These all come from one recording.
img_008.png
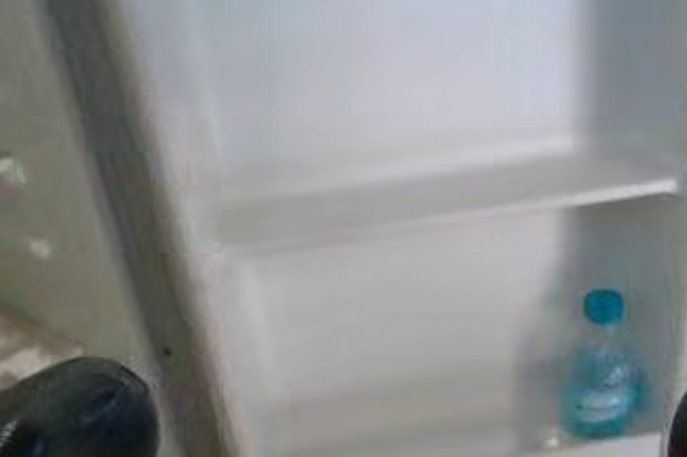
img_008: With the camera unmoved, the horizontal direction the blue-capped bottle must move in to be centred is left.
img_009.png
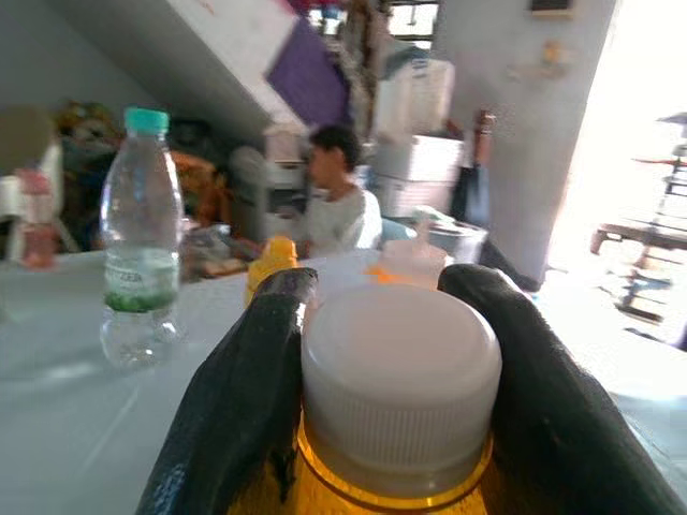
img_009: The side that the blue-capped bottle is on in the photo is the left.
